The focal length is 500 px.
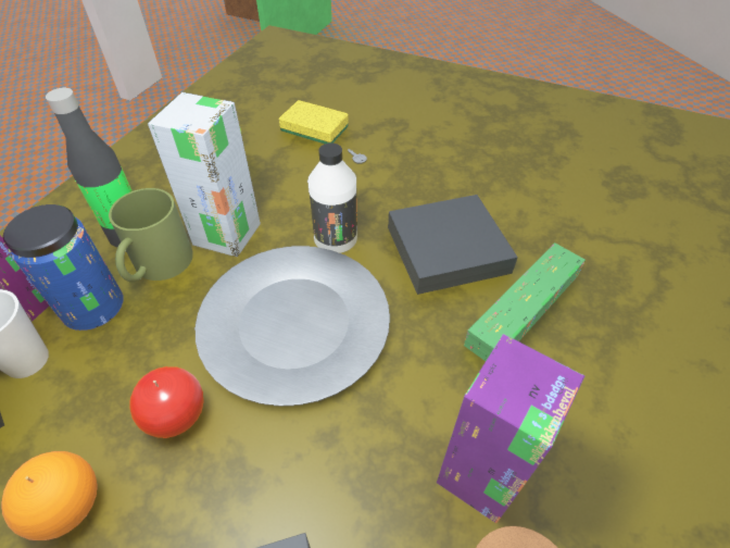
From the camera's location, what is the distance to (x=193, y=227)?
2.336 feet

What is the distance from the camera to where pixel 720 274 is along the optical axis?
71.1 cm

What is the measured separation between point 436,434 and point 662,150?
0.68 meters

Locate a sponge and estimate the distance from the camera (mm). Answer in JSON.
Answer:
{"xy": [314, 122], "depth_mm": 908}

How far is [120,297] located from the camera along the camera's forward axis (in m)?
0.66

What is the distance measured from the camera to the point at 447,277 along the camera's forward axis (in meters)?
0.68

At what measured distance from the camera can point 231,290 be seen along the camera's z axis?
2.215ft

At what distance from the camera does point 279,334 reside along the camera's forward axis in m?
0.64

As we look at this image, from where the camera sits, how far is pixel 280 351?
622 millimetres

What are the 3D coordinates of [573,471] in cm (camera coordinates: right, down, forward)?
(21.8, 20.7, 53.4)

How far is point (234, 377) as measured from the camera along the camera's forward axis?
0.59m

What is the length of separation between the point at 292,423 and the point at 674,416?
1.405ft

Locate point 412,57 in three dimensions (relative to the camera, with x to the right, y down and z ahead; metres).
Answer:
(0.104, -0.482, 1.123)

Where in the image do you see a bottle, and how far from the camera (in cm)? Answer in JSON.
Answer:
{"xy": [334, 201], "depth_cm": 66.1}

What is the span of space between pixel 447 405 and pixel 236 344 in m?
0.27

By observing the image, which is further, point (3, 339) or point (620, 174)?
point (620, 174)

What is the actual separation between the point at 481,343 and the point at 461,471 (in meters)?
0.17
